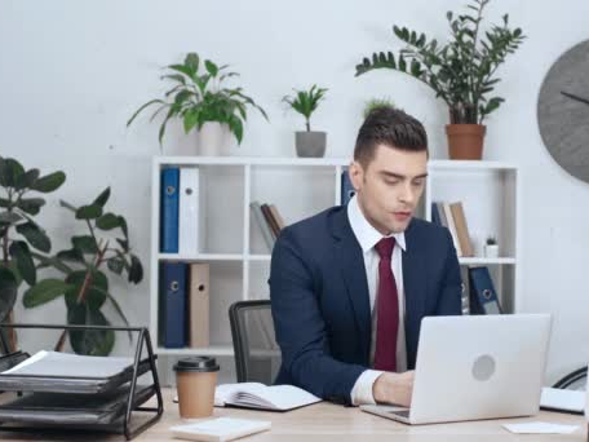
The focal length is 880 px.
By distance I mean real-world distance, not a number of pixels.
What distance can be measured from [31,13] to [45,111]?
414mm

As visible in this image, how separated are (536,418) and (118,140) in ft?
7.99

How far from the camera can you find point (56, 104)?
3743mm

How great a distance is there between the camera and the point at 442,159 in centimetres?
365

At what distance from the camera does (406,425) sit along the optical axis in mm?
1662

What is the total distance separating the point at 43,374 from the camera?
1563 mm

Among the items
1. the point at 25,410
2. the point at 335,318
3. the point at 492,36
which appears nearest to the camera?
the point at 25,410

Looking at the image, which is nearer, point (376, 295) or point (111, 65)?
point (376, 295)

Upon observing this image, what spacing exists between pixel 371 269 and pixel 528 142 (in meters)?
1.64

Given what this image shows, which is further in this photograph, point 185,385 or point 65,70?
point 65,70

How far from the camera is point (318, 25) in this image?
3.73m

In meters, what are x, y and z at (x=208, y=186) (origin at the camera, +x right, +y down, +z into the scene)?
(-0.36, -0.14, 3.72)

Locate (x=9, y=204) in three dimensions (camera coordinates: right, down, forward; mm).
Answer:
(-1068, -61, 3353)

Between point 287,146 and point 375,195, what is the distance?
1.49 meters

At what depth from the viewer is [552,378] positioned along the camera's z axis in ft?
12.2

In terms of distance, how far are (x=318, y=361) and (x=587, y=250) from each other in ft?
6.96

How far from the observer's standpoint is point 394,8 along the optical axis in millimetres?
3721

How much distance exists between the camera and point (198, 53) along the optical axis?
3.73 meters

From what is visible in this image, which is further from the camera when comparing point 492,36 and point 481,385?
point 492,36

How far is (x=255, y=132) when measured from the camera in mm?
3716

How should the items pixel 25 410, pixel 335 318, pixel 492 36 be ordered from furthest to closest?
pixel 492 36, pixel 335 318, pixel 25 410

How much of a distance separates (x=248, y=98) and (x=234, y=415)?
194cm

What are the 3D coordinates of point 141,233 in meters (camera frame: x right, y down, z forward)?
(-0.64, 0.05, 3.73)
